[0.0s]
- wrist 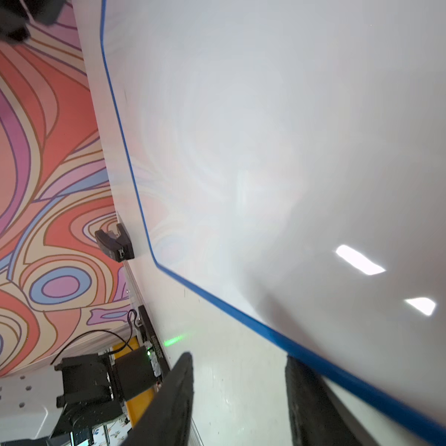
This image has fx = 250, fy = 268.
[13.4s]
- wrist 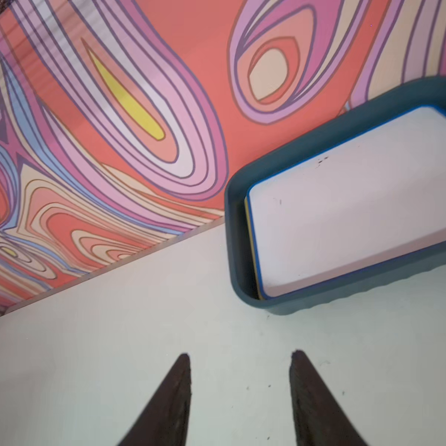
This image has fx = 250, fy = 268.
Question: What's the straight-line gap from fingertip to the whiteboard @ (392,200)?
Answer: About 309 mm.

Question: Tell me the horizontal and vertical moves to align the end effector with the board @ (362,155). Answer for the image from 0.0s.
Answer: 25 mm to the right and 76 mm up, then it's aligned.

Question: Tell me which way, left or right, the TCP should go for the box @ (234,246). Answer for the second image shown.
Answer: The box @ (234,246)? left.

